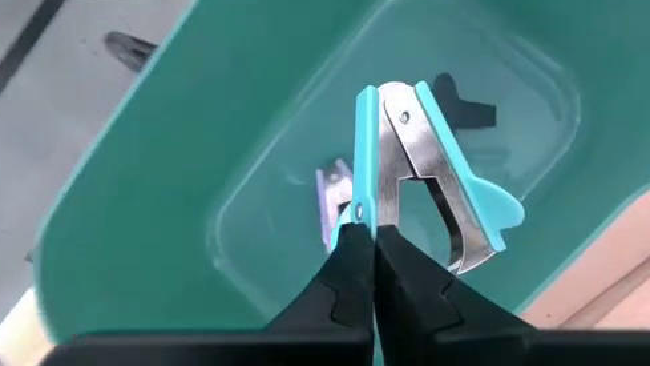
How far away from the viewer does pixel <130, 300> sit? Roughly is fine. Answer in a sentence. Pixel <130, 300> sits about 22 cm away.
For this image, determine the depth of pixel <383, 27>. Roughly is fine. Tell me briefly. Roughly 26 cm from the viewpoint.
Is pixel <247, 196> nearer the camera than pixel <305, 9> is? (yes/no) No.
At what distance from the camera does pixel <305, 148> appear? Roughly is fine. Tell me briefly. About 28 cm from the camera.
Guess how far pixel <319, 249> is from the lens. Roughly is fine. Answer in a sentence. Pixel <319, 249> sits about 28 cm away.
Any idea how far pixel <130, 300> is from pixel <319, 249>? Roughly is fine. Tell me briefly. ~11 cm
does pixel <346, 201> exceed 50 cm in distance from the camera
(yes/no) No.
